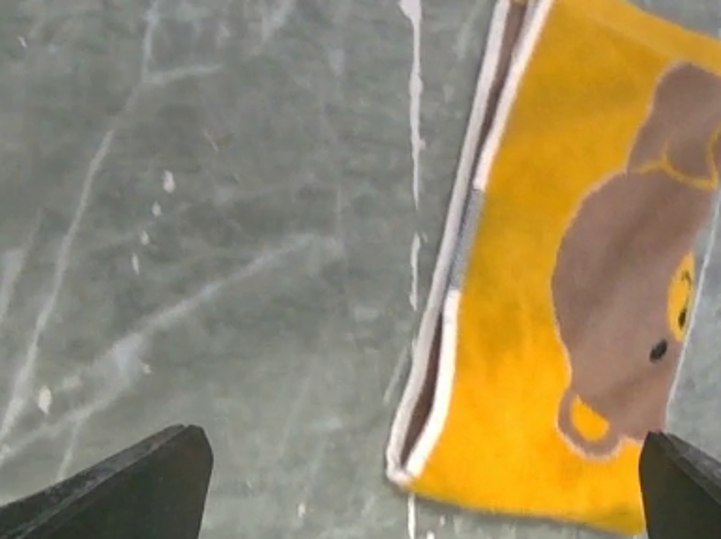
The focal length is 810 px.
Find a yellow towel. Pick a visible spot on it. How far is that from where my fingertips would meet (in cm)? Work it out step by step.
Where the fingertips would meet: pixel (421, 442), depth ≈ 14.9 cm
Yellow towel: pixel (613, 98), depth ≈ 36.8 cm
Ahead = object depth - fingertip depth = 36.8 - 14.9 = 21.9 cm
Right of the fingertips ≈ 7.8 cm
Down from the fingertips ≈ -13.1 cm
Straight-line distance = √(ahead² + right² + down²) = √(21.9² + 7.8² + (-13.1)²) = 26.7 cm
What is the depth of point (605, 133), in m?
0.367
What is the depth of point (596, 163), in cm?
36.7
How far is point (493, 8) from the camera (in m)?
0.367
